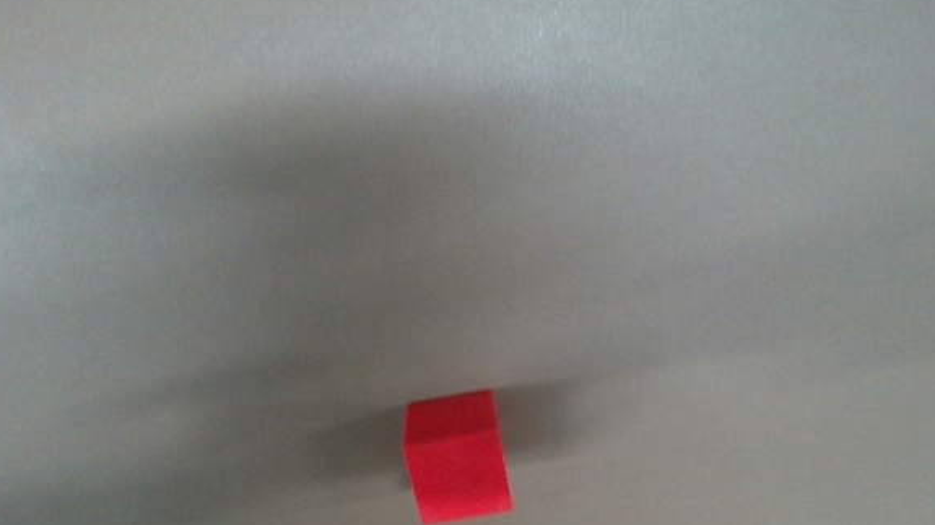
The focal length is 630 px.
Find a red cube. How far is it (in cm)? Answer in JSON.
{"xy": [459, 457], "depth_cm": 22.6}
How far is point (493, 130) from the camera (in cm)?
21.6
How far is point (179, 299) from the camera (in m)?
0.238
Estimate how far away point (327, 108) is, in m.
0.213
